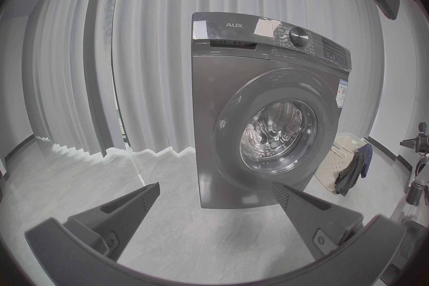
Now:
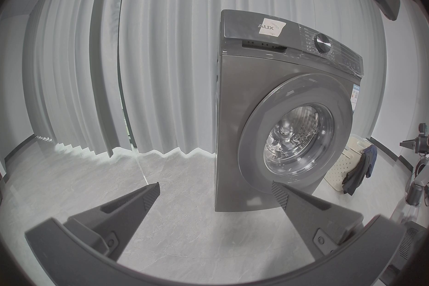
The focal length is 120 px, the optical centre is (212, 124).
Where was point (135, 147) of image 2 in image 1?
[129, 146]
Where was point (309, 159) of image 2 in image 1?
[292, 159]
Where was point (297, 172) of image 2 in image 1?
[276, 171]
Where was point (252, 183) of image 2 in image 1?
[231, 180]
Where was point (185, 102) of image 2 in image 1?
[175, 102]
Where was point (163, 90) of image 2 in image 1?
[154, 90]
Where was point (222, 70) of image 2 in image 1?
[192, 70]
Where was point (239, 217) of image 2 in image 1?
[225, 215]
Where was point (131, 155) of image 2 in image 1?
[125, 154]
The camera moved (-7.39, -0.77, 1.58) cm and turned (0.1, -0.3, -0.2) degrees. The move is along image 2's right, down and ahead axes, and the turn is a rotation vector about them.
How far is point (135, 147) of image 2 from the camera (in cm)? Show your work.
Match in image 1: (129, 146)
Lens distortion: too large to triangulate
Depth ≈ 101.2 cm
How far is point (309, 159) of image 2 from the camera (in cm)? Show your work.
Match in image 1: (292, 159)
Lens distortion: too large to triangulate
Depth ≈ 40.3 cm
